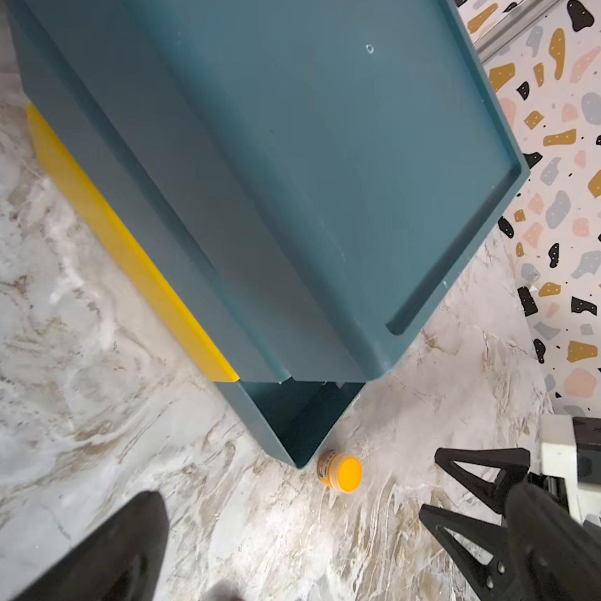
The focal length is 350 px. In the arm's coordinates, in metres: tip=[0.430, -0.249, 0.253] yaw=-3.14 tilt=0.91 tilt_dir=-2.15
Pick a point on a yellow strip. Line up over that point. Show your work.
Yellow strip: pixel (121, 239)
Spot straight below the gripper: (164, 438)
Gap right in the picture: about -0.052 m
Gap up in the picture: about 0.124 m
Picture right, in the arm's axes = (cos(yaw), sin(yaw)) = (cos(-3.14), sin(-3.14)) = (-1.000, -0.002)
Picture up, in the arm's axes = (-sin(yaw), cos(yaw)) = (0.002, -1.000)
Move = gap right * picture right + gap up * picture up = -0.052 * (-1.000, -0.002) + 0.124 * (0.002, -1.000) = (0.052, -0.124) m
Goal = tip + move = (0.430, -0.249) + (0.052, -0.124) = (0.482, -0.373) m
Length of the move = sqrt(0.052^2 + (-0.124)^2) = 0.134 m
Already lined up (within 0.02 m)? 0.134 >= 0.02, so no
